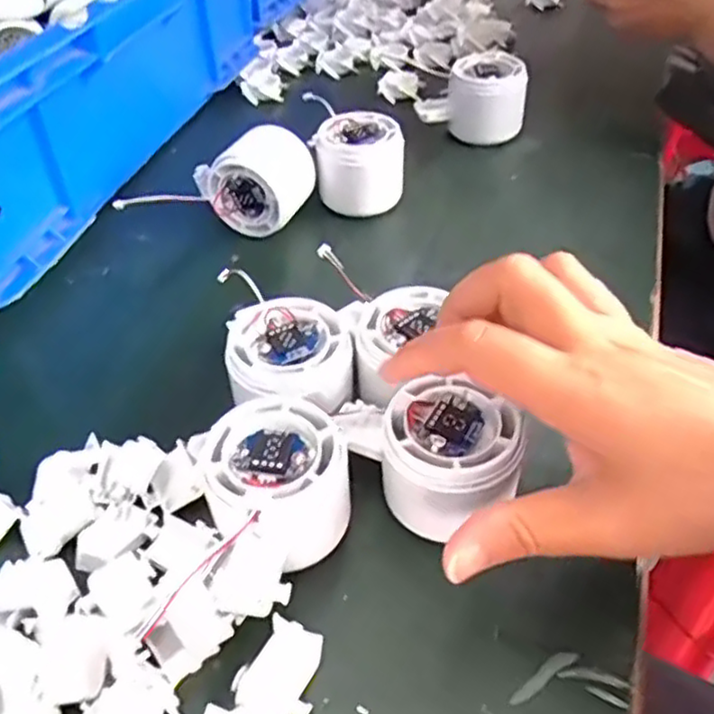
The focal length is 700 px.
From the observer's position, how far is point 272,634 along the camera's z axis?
10.58 inches

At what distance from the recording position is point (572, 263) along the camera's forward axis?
0.267 m

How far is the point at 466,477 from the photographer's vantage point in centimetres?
26.6

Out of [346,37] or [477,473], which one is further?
[346,37]

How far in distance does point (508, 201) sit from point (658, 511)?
31.3cm

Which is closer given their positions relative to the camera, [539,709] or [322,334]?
[539,709]

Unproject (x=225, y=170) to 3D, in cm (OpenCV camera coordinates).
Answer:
(-8.3, -11.7, 43.8)

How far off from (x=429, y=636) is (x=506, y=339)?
124 millimetres

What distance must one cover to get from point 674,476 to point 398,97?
0.469 metres

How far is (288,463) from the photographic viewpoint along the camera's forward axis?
274mm

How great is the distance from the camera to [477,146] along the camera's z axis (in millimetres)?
545

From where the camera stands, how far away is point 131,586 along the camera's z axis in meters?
0.277

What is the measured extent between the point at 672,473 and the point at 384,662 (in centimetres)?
12.9

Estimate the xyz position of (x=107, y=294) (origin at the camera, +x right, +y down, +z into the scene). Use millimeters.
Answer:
(-158, -40, 443)

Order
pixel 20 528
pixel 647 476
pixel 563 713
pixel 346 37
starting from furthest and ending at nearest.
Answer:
pixel 346 37 > pixel 20 528 > pixel 563 713 > pixel 647 476

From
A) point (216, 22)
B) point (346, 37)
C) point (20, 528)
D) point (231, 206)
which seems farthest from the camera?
point (346, 37)

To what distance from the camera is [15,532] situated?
0.305 m

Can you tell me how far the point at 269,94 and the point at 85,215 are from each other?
227 mm

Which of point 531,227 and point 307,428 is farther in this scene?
point 531,227

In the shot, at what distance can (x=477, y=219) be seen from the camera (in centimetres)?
48.5

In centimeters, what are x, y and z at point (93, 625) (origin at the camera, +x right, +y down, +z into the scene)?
(-10.1, 10.2, 26.6)

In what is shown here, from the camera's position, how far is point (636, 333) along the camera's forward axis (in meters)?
0.257

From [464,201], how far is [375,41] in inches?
10.25
